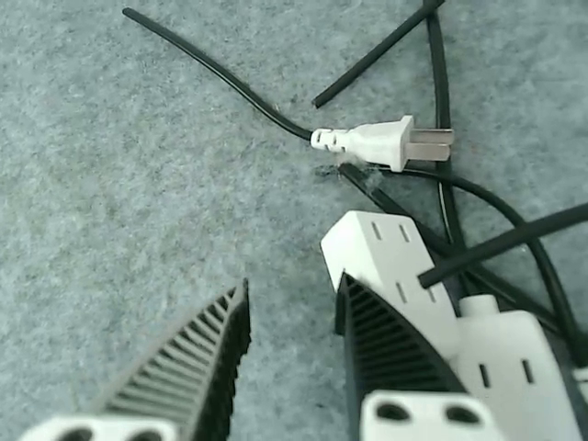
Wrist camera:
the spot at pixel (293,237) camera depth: 168 mm.
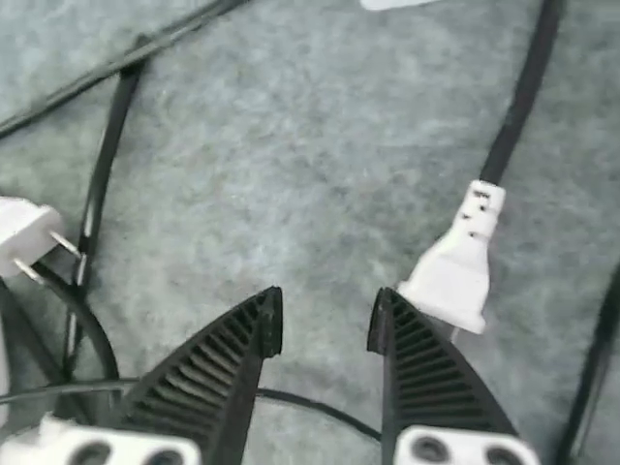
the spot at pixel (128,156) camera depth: 145 mm.
